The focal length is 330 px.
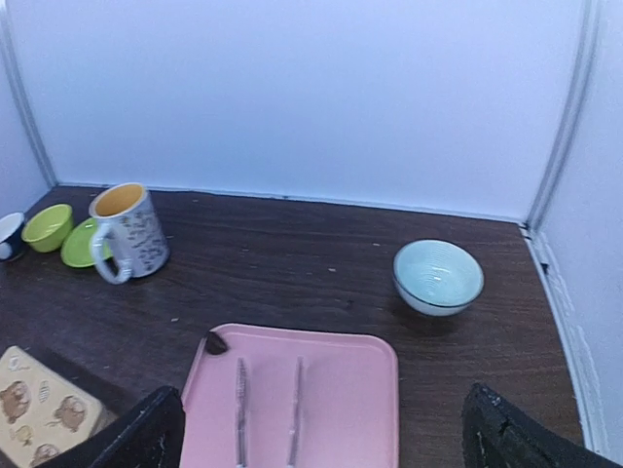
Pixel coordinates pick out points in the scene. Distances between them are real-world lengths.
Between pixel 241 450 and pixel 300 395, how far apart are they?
0.280 ft

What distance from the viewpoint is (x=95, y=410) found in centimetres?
24.0

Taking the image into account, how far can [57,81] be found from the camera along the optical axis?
1.795ft

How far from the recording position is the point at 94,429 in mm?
229

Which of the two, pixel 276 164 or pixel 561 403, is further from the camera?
pixel 276 164

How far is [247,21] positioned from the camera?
44.4cm

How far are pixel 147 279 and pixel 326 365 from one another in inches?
11.57

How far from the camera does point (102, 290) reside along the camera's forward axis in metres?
0.43

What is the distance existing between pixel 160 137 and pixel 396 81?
464 millimetres

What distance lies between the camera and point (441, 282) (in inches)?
16.02

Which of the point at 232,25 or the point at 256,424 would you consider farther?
the point at 232,25

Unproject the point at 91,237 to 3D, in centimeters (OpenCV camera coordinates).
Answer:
(-41.5, 1.0, 51.5)

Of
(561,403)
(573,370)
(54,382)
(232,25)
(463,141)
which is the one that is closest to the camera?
(54,382)

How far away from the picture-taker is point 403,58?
0.44 meters

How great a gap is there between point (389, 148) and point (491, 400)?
50.4 cm

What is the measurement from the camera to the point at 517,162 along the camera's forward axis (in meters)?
0.50

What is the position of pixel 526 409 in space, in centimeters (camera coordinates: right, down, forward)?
(23.4, 19.9, 28.0)

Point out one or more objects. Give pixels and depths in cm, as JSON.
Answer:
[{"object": "pink tray", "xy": [349, 370], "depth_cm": 33.7}]
